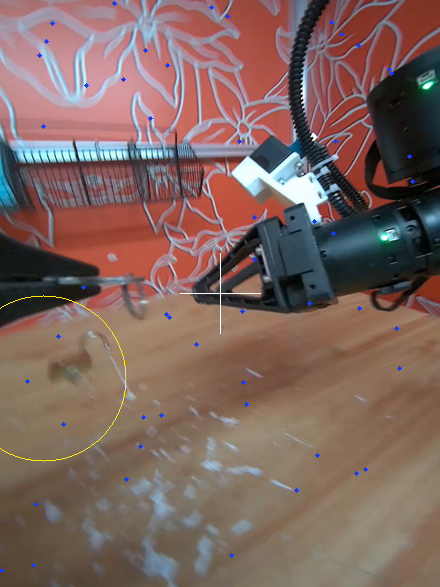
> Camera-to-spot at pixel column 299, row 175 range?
~7.7 inches
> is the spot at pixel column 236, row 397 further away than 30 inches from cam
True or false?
False
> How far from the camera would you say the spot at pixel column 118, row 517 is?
~9.3 inches
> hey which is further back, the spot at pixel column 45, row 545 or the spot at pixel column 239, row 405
The spot at pixel column 239, row 405
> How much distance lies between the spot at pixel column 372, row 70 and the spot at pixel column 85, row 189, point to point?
~27.2 inches
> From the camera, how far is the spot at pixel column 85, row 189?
~23.3 inches
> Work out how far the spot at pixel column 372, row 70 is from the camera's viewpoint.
~20.9 inches
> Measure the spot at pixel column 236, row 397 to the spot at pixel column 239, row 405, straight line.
~0.6 inches
